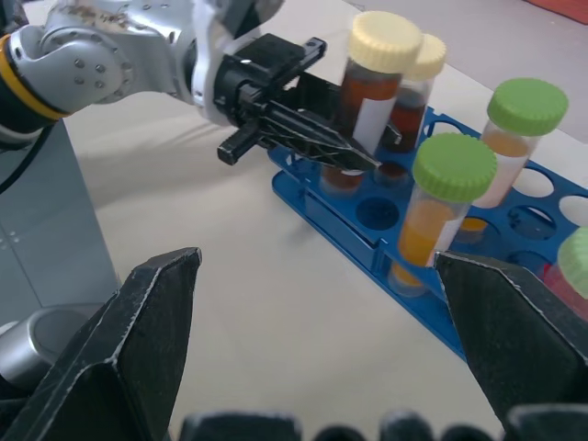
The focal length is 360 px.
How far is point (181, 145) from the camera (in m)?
0.349
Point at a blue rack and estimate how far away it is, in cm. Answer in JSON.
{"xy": [527, 229], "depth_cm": 23.2}
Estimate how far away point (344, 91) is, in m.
0.199
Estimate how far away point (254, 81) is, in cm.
21.0
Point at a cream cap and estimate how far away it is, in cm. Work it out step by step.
Position in the image: (384, 40)
Endpoints: (351, 35), (418, 50)
Apparent size = √((418 - 351)² + (50 - 35)²) = 69 px
True size ≈ 3.4 cm
Depth = focal length × true size / apparent size = 360 × 3.4 / 69 = 17.7 cm
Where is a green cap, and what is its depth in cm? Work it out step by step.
Position in the image: (527, 106)
Endpoints: (518, 134), (537, 79)
Apparent size = √((537 - 518)² + (134 - 79)²) = 58 px
True size ≈ 3.0 cm
Depth = focal length × true size / apparent size = 360 × 3.0 / 58 = 18.6 cm
